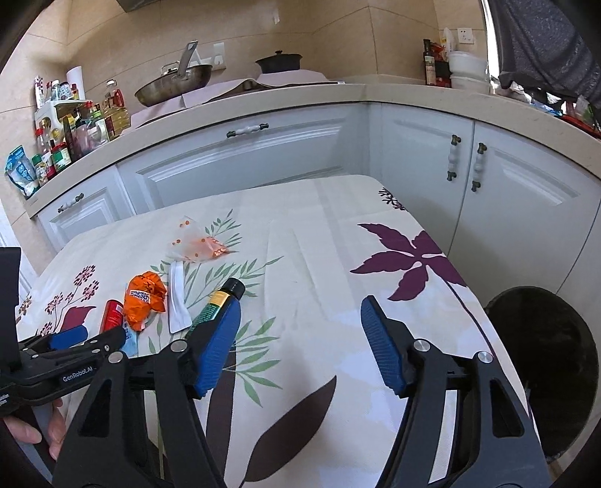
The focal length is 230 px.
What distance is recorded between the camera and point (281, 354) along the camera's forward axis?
0.502 ft

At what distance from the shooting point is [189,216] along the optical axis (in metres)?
0.35

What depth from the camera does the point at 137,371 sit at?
0.06 m

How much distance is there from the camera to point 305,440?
10.0cm

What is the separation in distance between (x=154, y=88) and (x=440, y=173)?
0.94 metres

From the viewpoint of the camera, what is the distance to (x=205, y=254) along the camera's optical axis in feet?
0.82

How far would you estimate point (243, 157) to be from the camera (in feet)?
2.04

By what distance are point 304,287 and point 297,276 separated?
0.62 inches

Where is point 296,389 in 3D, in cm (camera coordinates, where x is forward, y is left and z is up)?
(13.0, 0.4, -9.6)

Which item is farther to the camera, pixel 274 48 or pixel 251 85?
pixel 274 48

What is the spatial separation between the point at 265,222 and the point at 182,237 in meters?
0.11

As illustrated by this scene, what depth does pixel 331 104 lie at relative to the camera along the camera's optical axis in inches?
24.68

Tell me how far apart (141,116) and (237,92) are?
343 millimetres

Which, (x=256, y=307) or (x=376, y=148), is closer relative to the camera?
(x=256, y=307)

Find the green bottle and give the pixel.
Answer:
[216, 304]

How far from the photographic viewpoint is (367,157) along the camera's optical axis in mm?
784

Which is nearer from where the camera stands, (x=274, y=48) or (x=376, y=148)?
(x=376, y=148)

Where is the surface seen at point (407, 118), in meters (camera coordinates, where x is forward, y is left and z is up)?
(0.545, -0.301, 0.354)
